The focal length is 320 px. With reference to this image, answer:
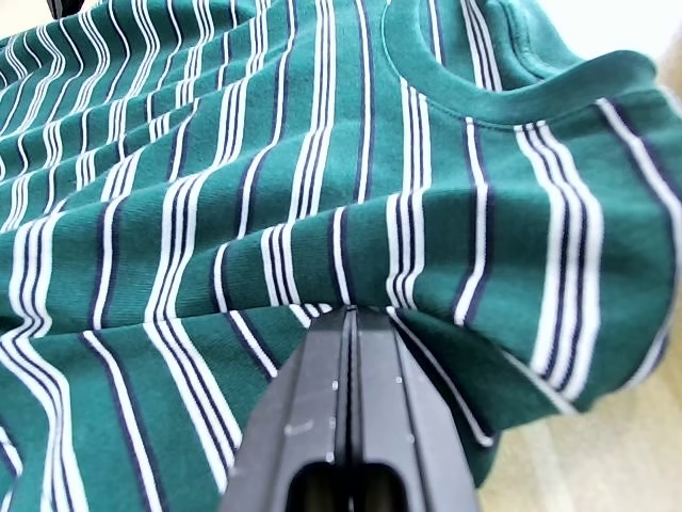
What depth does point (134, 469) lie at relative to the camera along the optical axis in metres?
0.08

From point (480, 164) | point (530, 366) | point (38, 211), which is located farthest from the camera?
point (38, 211)

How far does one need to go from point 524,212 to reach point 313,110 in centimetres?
8.8

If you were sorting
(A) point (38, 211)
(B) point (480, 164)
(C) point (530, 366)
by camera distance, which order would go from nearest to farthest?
(C) point (530, 366), (B) point (480, 164), (A) point (38, 211)

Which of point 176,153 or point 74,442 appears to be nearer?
point 74,442

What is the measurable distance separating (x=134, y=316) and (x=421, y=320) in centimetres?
9.1

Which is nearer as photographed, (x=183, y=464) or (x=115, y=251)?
(x=183, y=464)

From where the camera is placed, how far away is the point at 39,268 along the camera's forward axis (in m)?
0.11

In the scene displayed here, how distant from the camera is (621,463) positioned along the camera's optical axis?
0.09m

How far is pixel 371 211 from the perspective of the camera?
0.291 feet

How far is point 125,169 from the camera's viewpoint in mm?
133

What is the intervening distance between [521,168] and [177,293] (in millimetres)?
114

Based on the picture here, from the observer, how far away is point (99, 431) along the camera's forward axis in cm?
8.9

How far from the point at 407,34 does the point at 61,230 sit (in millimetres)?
149

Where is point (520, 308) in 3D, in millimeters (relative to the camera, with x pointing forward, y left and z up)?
(79, -43, -8)

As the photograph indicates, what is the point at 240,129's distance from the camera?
13.2 cm

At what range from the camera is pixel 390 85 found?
4.98 inches

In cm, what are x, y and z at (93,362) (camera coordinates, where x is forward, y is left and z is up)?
(9.9, 7.7, -2.6)

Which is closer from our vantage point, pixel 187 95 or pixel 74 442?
pixel 74 442

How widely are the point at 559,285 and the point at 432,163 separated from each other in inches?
2.13

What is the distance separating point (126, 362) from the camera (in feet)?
0.32

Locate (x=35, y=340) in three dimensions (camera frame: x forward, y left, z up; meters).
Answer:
(0.106, 0.102, -0.021)

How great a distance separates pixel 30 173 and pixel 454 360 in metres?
0.21
